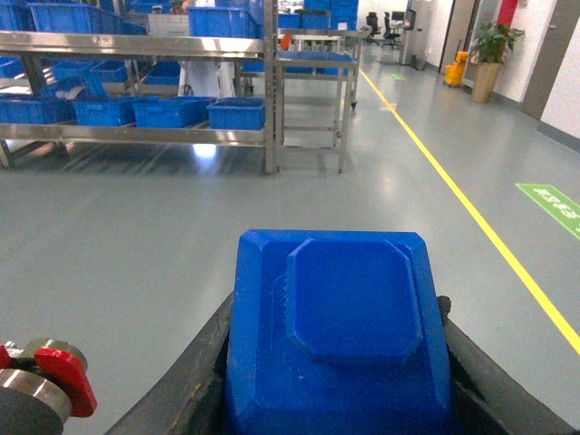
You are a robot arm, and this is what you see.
### How far apart, point to point, are the spot at pixel 226,28 and the spot at pixel 241,127, in centimeters? Digits only.
58.6

### Based on this photo, what's the distance between the spot at pixel 176,365 and the spot at pixel 391,237, in centimeters? Digits only.
4.9

### Is the spot at pixel 241,127 farther from the camera than the spot at pixel 391,237, or is it the other way around?
spot at pixel 241,127

### What's the camera depth reading for the spot at pixel 212,376, in centimeters? Digits only.
6.5

### how much deeper in the frame is the spot at pixel 226,28 than the spot at pixel 176,365
Measure in centimeters. Digits only.
203.1

### How far is the spot at pixel 212,376 located from the spot at pixel 463,406, in centimeters? Digits only.
4.7

### what is distance of the spot at pixel 190,348 to the camera
Measure in centimeters. Digits only.
7.1

### I want to know how far the spot at pixel 463,406 is from the camera. Measure in centimeters. Digits only.
6.9

